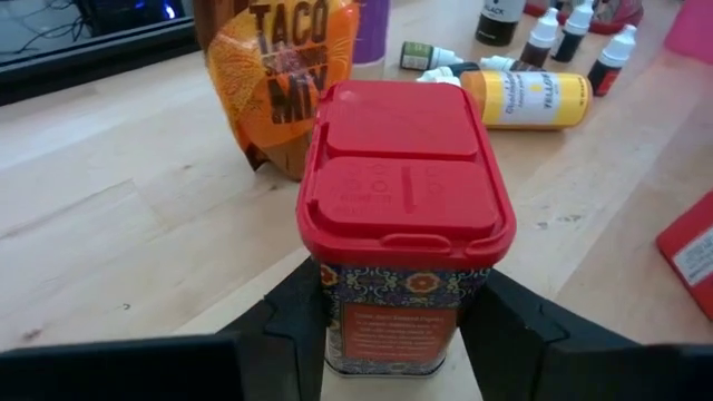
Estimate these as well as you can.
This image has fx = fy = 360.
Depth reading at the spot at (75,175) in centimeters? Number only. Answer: 18.1
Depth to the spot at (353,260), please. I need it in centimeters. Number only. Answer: 6.8
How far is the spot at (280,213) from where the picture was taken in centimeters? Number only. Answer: 17.3
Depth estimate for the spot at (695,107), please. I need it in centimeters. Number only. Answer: 27.1
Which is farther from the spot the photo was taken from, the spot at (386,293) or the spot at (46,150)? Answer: spot at (46,150)
